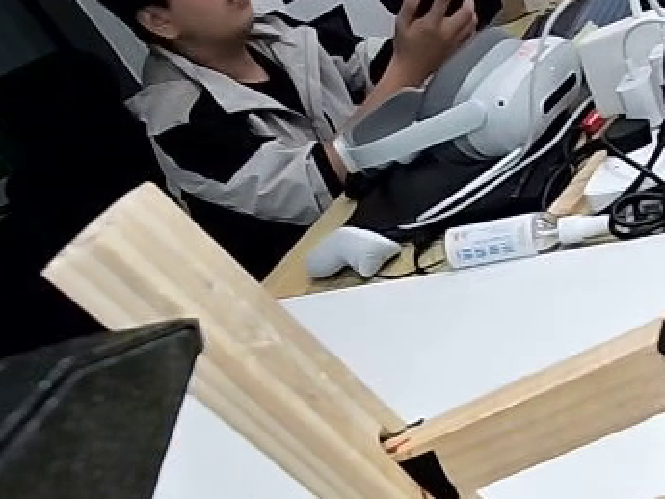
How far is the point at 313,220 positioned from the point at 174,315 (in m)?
0.774

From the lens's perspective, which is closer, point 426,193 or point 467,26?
point 426,193

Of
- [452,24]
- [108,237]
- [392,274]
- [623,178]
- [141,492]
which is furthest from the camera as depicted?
[452,24]

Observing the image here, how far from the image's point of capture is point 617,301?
0.360 meters

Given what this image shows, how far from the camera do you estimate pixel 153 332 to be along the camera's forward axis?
0.090m

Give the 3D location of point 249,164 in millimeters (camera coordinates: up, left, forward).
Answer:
(122, 117, 901)

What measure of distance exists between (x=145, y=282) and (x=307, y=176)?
76.4 centimetres

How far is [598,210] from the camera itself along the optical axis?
1.494 feet

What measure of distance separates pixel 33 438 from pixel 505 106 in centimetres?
52.8

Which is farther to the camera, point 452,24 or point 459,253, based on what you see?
point 452,24

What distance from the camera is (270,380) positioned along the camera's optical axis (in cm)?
14.7

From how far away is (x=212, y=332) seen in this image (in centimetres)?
14.3

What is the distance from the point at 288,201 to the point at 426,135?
1.158ft

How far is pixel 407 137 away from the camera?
0.607m

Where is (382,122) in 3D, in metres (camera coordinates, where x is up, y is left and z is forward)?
(0.166, -0.067, 0.784)

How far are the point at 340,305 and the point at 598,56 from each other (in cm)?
33.4

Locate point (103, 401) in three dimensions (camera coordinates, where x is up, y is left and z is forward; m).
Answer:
(-0.019, 0.027, 0.075)

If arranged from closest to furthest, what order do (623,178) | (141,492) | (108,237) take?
1. (141,492)
2. (108,237)
3. (623,178)

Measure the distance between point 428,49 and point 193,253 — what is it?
740 mm

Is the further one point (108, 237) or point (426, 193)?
point (426, 193)

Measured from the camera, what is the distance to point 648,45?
472mm

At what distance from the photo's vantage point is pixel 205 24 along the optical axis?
95.1 centimetres

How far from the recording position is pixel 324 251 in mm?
637
